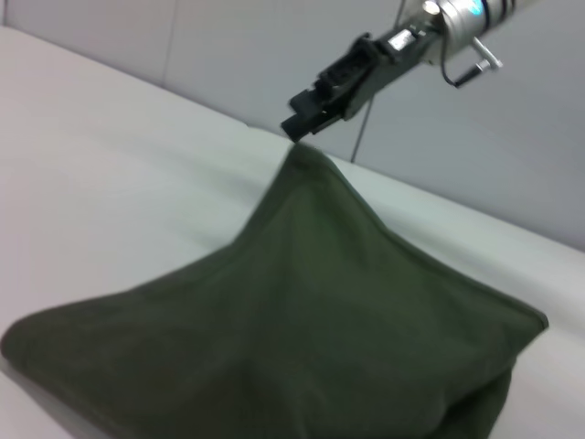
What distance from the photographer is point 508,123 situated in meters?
0.782

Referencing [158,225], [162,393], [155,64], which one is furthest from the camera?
[155,64]

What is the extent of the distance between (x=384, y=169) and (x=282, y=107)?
195mm

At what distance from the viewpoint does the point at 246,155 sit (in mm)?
763

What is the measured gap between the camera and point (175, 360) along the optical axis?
1.031 feet

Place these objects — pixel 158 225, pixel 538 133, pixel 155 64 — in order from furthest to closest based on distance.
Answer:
pixel 155 64 > pixel 538 133 > pixel 158 225

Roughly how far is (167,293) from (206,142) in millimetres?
421

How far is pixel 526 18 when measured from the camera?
0.737 metres

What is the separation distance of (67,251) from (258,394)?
0.180 metres

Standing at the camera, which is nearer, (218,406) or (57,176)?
(218,406)

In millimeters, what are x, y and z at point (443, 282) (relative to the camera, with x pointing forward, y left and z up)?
(521, -147, -55)

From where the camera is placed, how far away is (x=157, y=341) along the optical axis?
0.325 metres

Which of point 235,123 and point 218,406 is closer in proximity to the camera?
point 218,406

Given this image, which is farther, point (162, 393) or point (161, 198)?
point (161, 198)

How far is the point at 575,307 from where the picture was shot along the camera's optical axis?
57.3 centimetres

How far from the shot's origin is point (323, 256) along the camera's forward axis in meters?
0.494

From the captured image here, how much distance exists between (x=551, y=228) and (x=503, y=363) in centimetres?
44.4

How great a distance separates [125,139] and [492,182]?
51.3 centimetres

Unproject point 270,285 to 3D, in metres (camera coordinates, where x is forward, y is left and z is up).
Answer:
(0.421, 0.012, -0.047)

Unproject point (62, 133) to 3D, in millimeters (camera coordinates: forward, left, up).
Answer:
(626, 249, 100)

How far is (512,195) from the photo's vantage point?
80.8cm

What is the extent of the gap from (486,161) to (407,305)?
0.427m

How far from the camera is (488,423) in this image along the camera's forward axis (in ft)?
1.181
